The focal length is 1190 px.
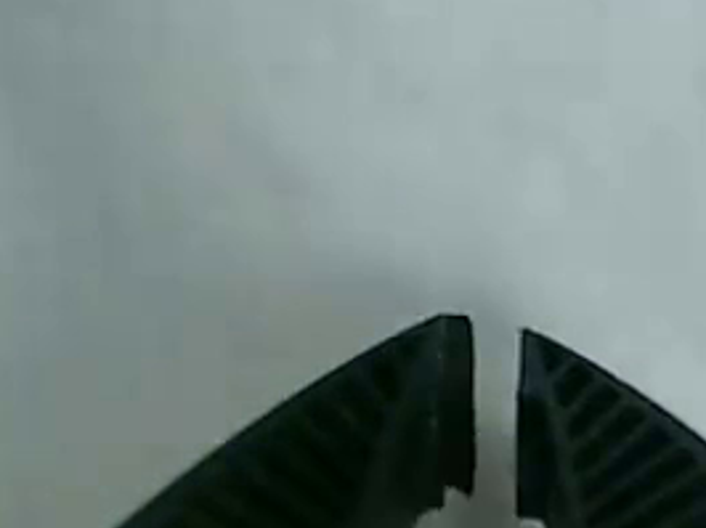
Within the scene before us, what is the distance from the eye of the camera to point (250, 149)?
0.561ft

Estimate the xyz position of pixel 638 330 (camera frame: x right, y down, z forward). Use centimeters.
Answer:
(3.9, 0.9, 16.2)

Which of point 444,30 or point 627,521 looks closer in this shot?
point 627,521

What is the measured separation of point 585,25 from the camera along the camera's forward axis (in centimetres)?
16.5

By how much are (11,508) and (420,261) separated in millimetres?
63

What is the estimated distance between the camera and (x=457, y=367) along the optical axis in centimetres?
13.0

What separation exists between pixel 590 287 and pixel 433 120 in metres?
0.032

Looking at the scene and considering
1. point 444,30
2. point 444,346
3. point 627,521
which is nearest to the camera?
point 627,521

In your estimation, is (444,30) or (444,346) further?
(444,30)

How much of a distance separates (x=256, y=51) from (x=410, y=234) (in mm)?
34

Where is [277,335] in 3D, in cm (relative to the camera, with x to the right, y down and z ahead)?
(-1.0, 1.0, 16.9)

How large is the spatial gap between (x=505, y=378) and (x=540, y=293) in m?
0.013

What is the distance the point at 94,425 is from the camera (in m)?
0.171

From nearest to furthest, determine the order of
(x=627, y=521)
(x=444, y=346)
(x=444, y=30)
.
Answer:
(x=627, y=521), (x=444, y=346), (x=444, y=30)

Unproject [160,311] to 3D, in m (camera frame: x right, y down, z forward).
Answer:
(-0.026, 0.006, 0.172)

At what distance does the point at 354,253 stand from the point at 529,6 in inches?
1.68

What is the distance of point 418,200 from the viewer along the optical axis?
0.167 metres

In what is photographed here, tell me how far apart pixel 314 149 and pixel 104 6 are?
3.6 centimetres

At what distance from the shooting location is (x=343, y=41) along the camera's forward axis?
169mm

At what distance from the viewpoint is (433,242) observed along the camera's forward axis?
16.7cm

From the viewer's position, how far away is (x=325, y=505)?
0.346ft

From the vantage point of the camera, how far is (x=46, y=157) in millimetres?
174
